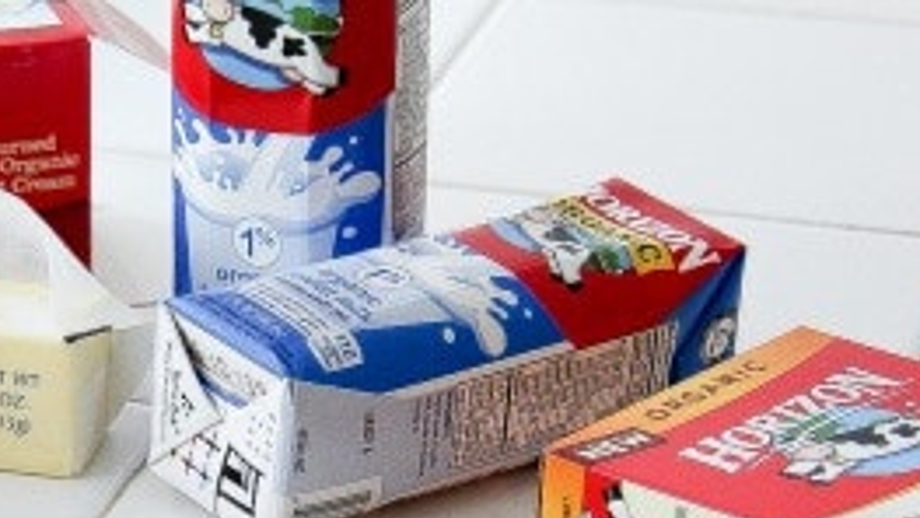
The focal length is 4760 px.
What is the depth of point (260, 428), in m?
0.812
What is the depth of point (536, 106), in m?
1.004
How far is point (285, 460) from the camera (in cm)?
81.0
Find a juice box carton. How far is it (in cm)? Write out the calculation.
Pixel: (432, 355)
Edges: (152, 446), (739, 257)
Span in pixels = sqrt((739 - 152)**2 + (446 - 257)**2) = 617 px
Physical span ~ 10.7 cm
Depth = focal length * physical span / span in pixels = 4760 * 10.7 / 617 = 82.5 cm
